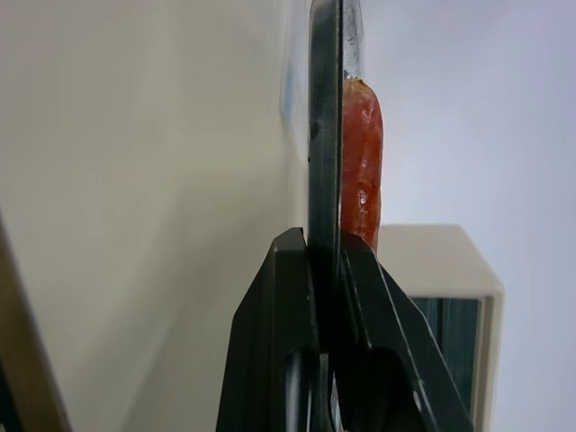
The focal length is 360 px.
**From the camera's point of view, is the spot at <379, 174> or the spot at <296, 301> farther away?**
spot at <379, 174>

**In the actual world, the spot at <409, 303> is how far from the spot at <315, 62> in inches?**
2

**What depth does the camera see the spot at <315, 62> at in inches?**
3

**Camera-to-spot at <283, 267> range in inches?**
3

